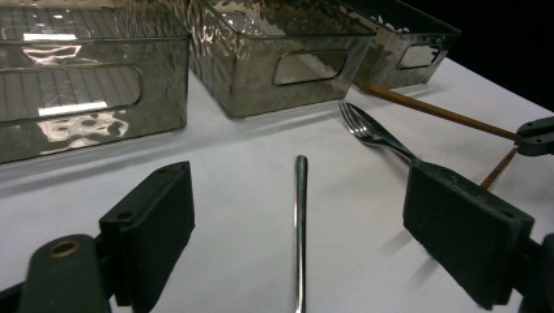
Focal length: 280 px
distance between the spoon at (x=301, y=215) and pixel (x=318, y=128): 11 cm
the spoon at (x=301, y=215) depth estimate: 19 cm
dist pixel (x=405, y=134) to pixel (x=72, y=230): 30 cm
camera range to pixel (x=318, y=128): 27 cm
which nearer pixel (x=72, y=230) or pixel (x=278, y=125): pixel (x=72, y=230)
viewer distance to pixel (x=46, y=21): 30 cm
